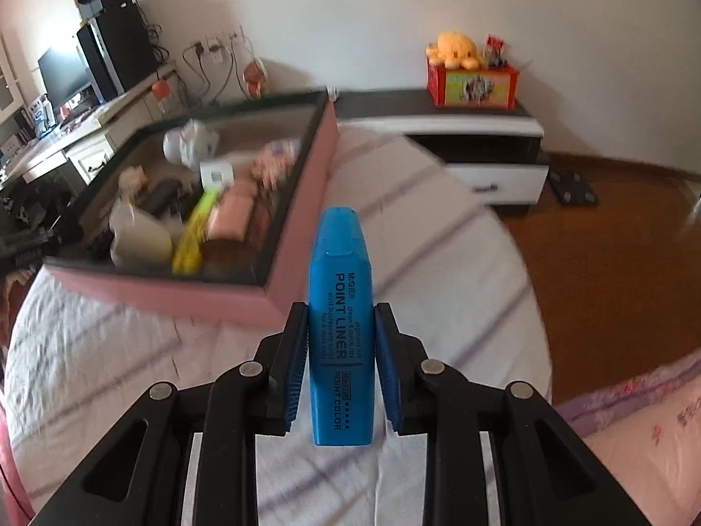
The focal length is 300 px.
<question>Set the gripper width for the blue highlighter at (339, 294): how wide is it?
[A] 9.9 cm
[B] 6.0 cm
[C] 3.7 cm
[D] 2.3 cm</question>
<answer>D</answer>
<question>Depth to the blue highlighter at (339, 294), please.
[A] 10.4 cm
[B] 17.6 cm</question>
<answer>A</answer>
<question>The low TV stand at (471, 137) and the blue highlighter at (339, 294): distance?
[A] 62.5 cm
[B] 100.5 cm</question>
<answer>B</answer>
